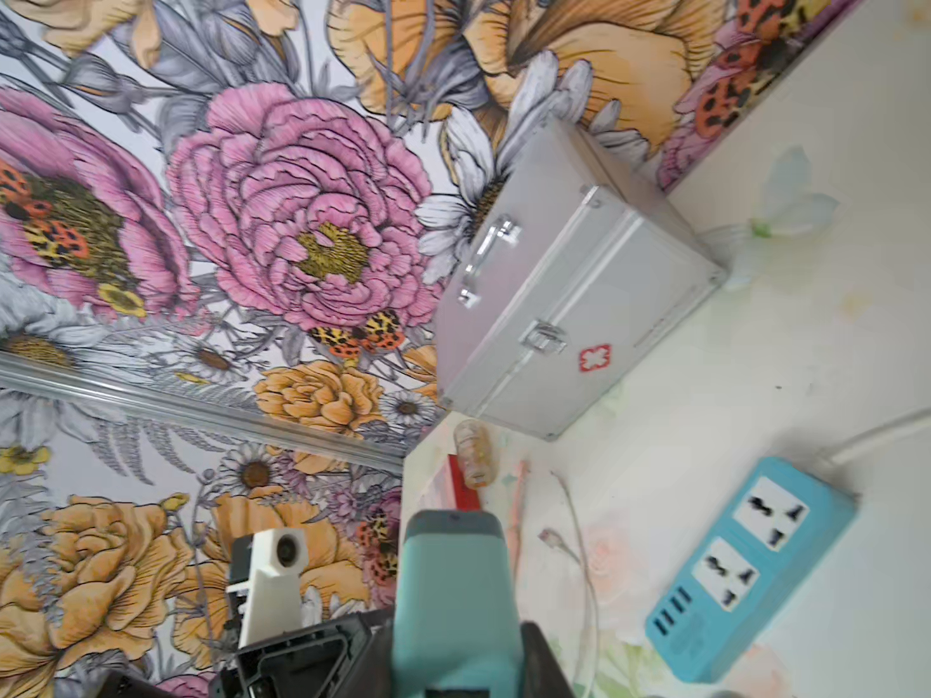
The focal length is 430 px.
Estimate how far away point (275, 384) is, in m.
0.813
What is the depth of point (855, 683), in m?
0.248
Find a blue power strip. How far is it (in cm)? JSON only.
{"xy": [786, 516], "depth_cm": 27.4}
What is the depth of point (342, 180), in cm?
49.1
